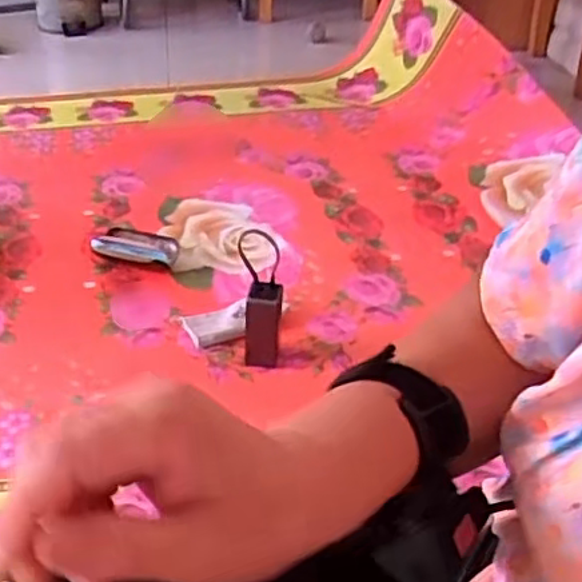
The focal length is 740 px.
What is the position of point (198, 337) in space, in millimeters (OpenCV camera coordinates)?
(-155, 77, 1226)

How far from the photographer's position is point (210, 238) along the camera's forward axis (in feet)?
5.037

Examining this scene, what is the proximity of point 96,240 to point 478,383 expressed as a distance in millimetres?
1107

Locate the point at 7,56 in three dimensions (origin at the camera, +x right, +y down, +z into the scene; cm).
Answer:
(-90.7, -74.1, 238.9)

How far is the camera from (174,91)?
2.177 metres

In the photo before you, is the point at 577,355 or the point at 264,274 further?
the point at 264,274

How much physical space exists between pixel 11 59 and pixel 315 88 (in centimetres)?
98.2

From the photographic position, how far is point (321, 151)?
1.853m

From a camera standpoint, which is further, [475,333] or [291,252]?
[291,252]

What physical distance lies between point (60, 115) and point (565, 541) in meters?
1.972

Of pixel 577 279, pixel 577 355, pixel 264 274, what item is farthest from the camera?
pixel 264 274

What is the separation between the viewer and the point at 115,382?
1.146 m

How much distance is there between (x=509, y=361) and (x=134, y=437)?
216 mm

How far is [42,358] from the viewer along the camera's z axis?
3.854 feet

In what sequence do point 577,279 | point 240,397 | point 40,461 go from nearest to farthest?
1. point 40,461
2. point 577,279
3. point 240,397

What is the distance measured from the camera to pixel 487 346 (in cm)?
38.1

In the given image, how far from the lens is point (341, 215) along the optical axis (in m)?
1.609

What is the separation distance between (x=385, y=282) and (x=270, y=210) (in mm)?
346

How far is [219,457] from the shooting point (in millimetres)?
236

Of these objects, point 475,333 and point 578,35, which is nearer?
point 475,333

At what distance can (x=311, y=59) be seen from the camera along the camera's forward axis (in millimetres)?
2855

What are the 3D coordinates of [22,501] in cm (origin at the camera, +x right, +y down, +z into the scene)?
(-8.2, 6.4, 21.2)

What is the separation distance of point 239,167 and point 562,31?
1149 millimetres
